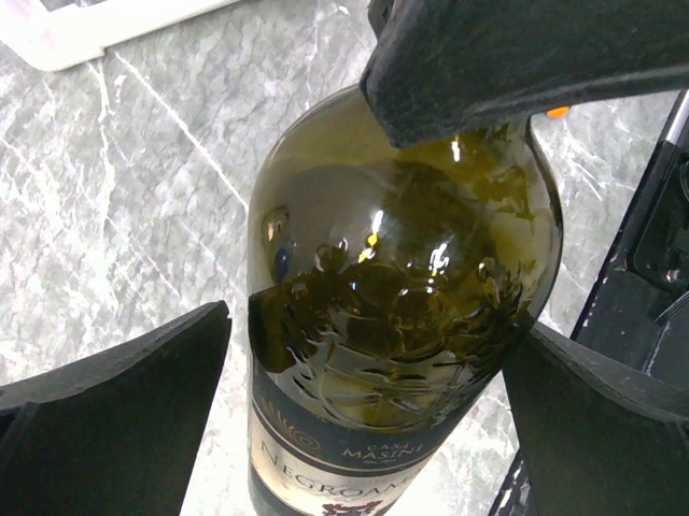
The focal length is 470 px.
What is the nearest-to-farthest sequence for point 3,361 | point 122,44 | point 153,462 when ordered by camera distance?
point 153,462
point 3,361
point 122,44

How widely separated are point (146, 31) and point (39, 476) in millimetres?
344

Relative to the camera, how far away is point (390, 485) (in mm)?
138

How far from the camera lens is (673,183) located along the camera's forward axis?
14.02 inches

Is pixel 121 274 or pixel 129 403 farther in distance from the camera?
pixel 121 274

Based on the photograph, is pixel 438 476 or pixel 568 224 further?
pixel 568 224

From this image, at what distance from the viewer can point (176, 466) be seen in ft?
0.38

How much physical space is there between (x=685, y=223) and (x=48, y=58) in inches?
18.98

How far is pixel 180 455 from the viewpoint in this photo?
0.12 m

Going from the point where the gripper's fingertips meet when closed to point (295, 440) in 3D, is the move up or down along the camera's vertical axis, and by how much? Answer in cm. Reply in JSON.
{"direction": "down", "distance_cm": 3.0}

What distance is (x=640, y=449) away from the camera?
6.5 centimetres

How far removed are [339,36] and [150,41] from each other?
0.459 feet

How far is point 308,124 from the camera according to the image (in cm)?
9.7

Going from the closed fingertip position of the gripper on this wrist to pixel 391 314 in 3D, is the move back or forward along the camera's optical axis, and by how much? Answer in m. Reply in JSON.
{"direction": "back", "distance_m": 0.060}

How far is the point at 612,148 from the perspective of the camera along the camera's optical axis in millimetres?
367

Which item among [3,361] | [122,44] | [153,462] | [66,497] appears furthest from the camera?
[122,44]

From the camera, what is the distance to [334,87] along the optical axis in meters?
0.36

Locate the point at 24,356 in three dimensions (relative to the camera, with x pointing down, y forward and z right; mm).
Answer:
(65, 320, -210)

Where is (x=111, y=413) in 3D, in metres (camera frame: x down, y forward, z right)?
(0.029, 0.088, -0.043)

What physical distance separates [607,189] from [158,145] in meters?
0.35

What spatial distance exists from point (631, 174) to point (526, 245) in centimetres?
34.6

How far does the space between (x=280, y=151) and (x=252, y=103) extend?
0.894 feet

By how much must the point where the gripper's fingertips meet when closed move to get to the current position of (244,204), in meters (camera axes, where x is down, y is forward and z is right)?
(-0.057, 0.193, -0.077)

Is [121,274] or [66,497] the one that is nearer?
[66,497]

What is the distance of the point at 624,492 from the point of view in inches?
2.72

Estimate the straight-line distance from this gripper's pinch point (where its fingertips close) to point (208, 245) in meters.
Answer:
0.21

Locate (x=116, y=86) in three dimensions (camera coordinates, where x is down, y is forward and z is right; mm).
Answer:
(-124, 347, -163)
